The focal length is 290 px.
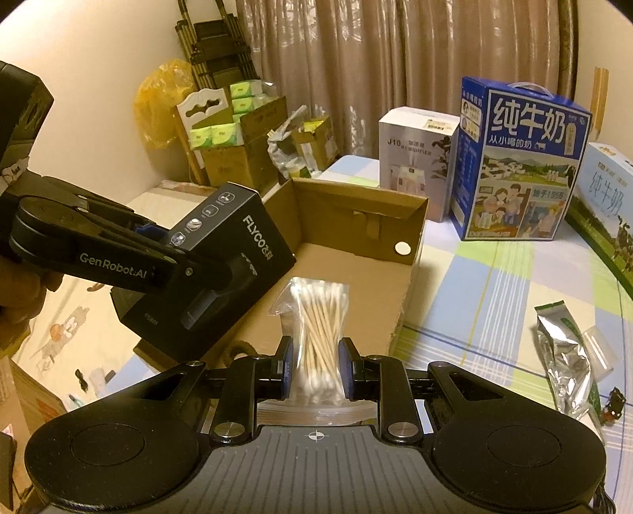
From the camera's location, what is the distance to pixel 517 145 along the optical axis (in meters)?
0.344

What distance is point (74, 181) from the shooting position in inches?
42.60

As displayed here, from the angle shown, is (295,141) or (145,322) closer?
(145,322)

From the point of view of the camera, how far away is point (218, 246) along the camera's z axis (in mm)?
184

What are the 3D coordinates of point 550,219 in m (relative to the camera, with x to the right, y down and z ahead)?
(0.443, -0.101, 0.425)

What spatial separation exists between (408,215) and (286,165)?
0.893m

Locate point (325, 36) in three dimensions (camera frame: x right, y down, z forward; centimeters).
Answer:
(5.3, -129.3, 124.0)

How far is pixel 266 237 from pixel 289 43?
1.770 meters

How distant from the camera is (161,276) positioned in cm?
13.3

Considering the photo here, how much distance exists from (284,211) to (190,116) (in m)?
1.164

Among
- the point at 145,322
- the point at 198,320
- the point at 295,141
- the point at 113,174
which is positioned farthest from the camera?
the point at 113,174

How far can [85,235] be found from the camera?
93 mm

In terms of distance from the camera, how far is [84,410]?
5.0cm

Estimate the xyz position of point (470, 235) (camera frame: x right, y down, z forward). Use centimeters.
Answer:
(27.6, -6.8, 47.6)

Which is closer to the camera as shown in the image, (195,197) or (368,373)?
(368,373)

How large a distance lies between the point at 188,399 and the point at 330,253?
1.437ft

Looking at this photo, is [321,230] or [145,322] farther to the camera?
[321,230]

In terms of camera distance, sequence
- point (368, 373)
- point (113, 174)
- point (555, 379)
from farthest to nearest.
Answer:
1. point (113, 174)
2. point (555, 379)
3. point (368, 373)

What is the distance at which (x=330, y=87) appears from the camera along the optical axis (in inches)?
57.68

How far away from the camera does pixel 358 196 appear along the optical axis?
1.339ft

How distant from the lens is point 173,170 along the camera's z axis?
1.576 meters

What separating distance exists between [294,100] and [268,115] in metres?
0.568

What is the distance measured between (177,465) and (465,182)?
1.705 feet
